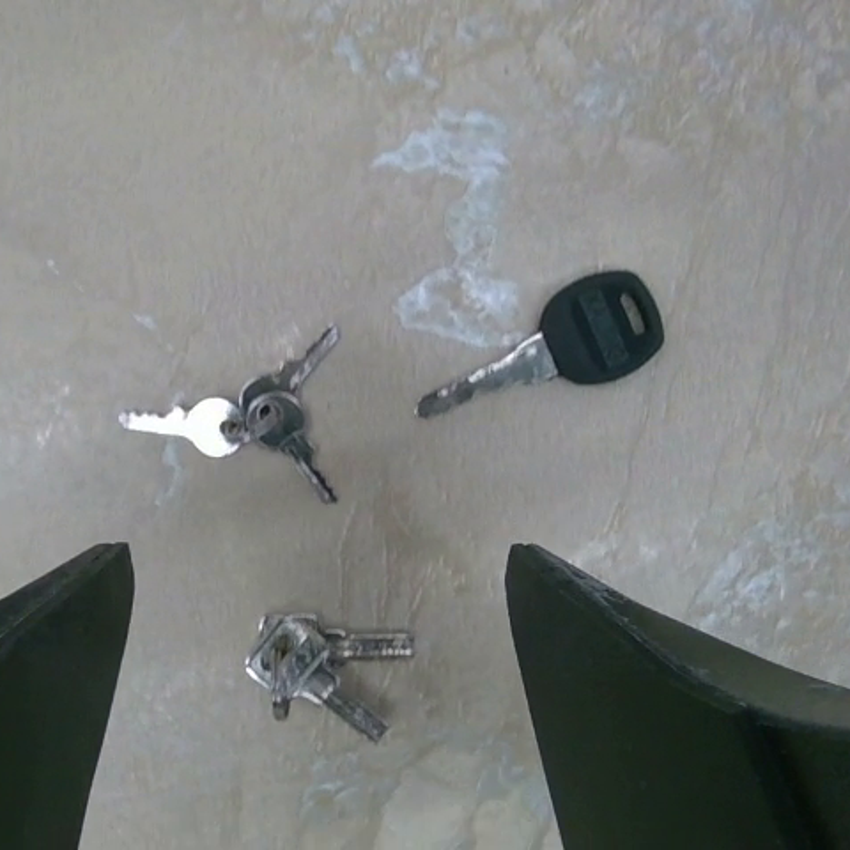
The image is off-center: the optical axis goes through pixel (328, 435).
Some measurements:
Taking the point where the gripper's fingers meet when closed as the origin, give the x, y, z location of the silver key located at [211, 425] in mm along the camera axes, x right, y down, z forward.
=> (-28, -29, 50)
